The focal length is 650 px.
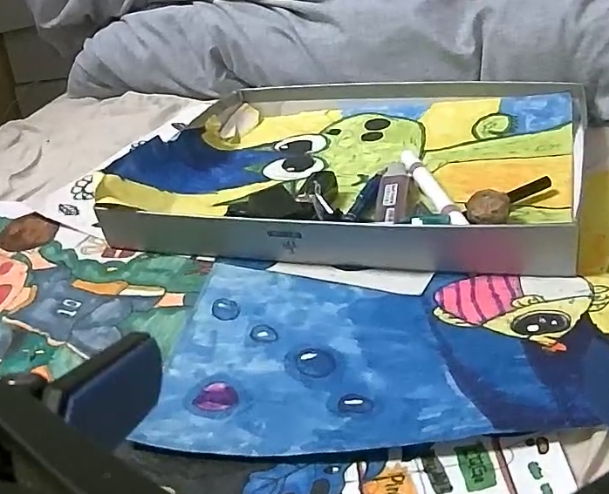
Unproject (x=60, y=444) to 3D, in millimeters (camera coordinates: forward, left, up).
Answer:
(74, 31, -25)

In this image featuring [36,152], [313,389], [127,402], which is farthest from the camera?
[36,152]

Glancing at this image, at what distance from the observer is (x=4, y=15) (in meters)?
1.218

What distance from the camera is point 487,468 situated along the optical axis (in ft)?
0.832

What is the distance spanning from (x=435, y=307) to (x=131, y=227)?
9.17 inches

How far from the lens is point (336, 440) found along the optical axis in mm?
286

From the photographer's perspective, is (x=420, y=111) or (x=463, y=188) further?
(x=420, y=111)

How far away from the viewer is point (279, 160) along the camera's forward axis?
0.569m

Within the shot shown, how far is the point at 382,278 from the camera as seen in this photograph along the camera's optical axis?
1.294 ft

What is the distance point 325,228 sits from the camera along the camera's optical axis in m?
0.396

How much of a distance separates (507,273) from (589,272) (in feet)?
0.160

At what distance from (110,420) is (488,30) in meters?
0.534

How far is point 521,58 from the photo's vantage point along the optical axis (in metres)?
0.537

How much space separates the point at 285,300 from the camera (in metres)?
0.396

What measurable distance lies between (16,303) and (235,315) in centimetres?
17.3

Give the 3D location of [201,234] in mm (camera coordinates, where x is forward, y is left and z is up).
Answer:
(443, 71, 8)

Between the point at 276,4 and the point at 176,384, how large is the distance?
48.7 cm

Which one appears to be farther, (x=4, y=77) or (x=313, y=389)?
(x=4, y=77)

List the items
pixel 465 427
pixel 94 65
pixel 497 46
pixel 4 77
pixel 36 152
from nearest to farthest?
pixel 465 427 < pixel 497 46 < pixel 36 152 < pixel 94 65 < pixel 4 77

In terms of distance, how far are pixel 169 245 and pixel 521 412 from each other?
0.926 ft

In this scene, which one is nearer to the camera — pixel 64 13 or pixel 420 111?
pixel 420 111

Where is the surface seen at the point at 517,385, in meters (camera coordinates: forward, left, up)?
(0.286, -0.097, -0.066)

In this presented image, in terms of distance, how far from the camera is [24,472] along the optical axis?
0.246ft
